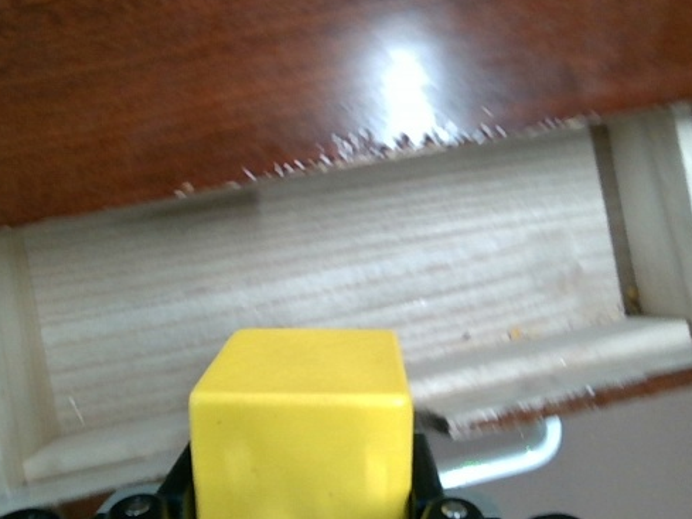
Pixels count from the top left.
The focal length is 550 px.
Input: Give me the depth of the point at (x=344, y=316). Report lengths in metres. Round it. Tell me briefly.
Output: The point at (x=344, y=316) appears at a camera distance of 0.27 metres.
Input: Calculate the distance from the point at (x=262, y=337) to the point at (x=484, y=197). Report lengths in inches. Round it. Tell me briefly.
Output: Between the point at (x=262, y=337) and the point at (x=484, y=197), the distance is 6 inches.
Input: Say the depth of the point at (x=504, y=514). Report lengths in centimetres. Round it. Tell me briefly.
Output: The z-distance from the camera to the point at (x=504, y=514) is 39 centimetres.
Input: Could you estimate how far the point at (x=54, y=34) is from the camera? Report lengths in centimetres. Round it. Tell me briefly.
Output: The estimated depth of the point at (x=54, y=34) from the camera is 18 centimetres.
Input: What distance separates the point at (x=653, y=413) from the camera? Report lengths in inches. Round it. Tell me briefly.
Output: Seen from the camera, the point at (x=653, y=413) lies at a depth of 16 inches.
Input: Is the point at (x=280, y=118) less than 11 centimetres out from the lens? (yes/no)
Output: no
